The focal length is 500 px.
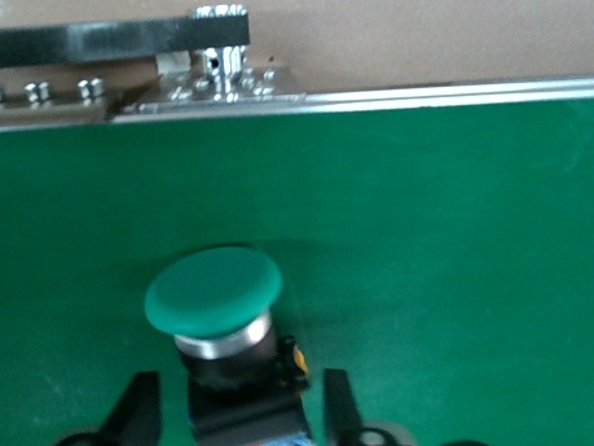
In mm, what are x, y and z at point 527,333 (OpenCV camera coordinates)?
(81, 39, 182)

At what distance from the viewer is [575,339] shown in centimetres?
18.5

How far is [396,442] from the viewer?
118 millimetres

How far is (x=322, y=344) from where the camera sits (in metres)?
0.17

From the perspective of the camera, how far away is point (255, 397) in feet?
0.50

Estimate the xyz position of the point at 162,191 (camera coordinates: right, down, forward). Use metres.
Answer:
(-0.040, -0.009, 0.147)

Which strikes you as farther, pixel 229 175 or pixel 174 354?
pixel 174 354

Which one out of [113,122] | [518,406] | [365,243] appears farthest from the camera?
[518,406]

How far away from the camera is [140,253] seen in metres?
0.15

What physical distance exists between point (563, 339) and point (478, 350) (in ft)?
0.10

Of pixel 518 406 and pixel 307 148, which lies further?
pixel 518 406

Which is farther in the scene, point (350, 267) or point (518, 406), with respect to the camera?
point (518, 406)

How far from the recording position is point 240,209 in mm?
152

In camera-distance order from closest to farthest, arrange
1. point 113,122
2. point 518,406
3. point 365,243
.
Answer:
point 113,122 < point 365,243 < point 518,406

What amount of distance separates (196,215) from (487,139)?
0.294 ft

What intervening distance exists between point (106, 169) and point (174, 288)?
0.04 metres

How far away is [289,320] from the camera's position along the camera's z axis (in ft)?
0.56

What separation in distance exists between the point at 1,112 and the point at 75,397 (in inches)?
3.99

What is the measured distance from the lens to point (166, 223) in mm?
151

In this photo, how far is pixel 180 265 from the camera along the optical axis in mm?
156

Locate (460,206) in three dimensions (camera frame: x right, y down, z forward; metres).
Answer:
(0.051, -0.005, 0.159)

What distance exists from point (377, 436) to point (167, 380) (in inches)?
3.42

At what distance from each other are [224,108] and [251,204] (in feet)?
0.10
